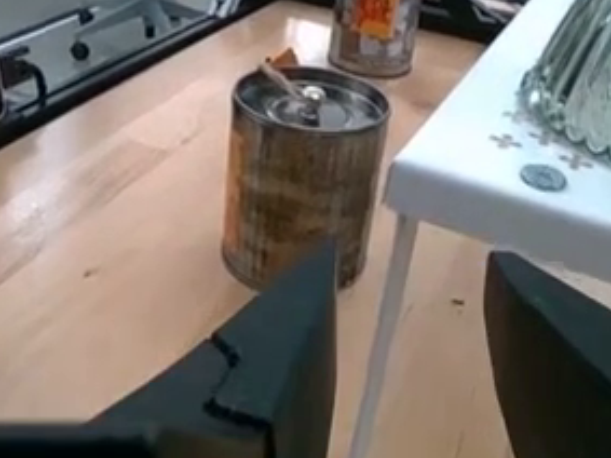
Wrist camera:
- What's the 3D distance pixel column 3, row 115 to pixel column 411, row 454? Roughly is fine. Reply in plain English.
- The direct distance between pixel column 3, row 115 and pixel column 411, row 454 works out to 33 cm.
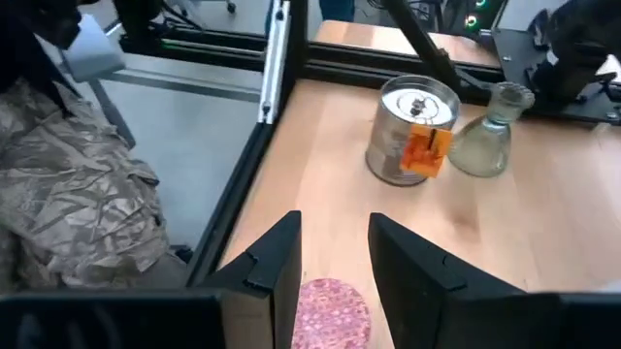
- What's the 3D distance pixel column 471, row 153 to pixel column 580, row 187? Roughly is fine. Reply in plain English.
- The direct distance between pixel column 471, row 153 and pixel column 580, row 187 works out to 13 cm.
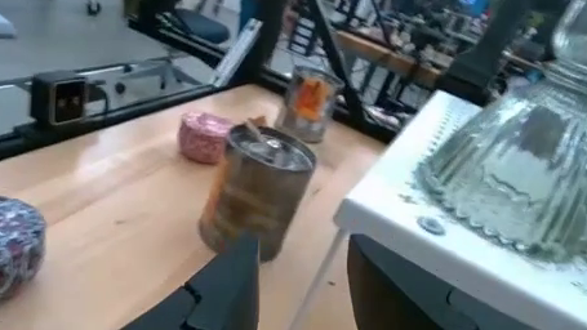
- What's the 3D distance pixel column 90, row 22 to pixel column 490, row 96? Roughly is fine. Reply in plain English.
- The direct distance between pixel column 90, row 22 and pixel column 490, row 96 works out to 373 cm.
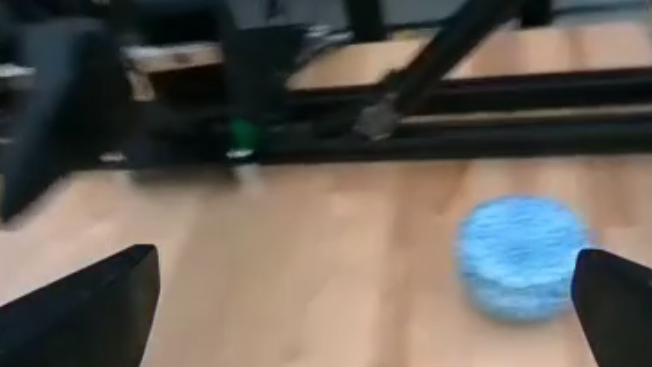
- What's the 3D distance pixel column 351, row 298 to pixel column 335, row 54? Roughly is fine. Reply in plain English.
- The direct distance between pixel column 351, row 298 and pixel column 335, row 54 works out to 29 cm.
